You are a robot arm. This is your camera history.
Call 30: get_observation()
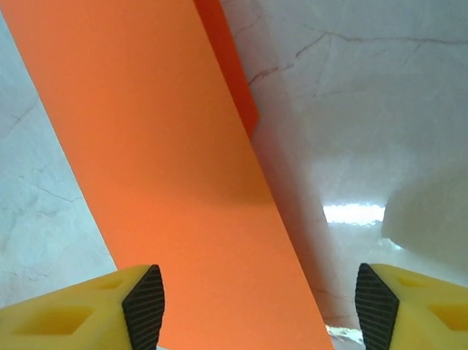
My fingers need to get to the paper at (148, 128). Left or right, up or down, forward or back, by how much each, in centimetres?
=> 3.9 cm left, 2.3 cm up, 4.8 cm forward
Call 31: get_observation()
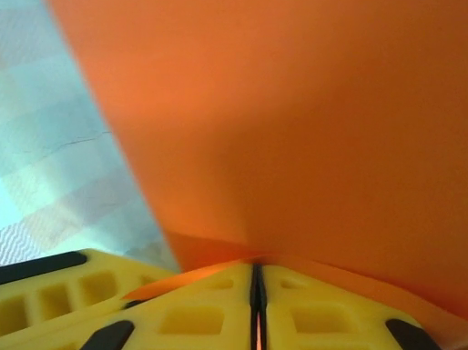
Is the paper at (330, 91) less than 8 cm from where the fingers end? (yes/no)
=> yes
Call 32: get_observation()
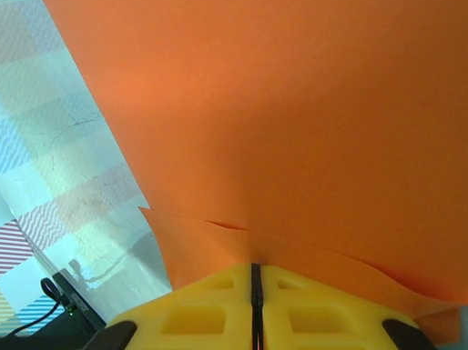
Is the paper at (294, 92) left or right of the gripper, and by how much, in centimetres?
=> 0.5 cm right
